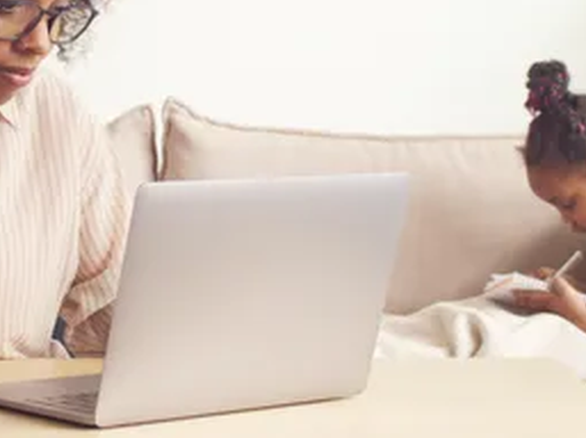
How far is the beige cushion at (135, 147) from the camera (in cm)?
304.7
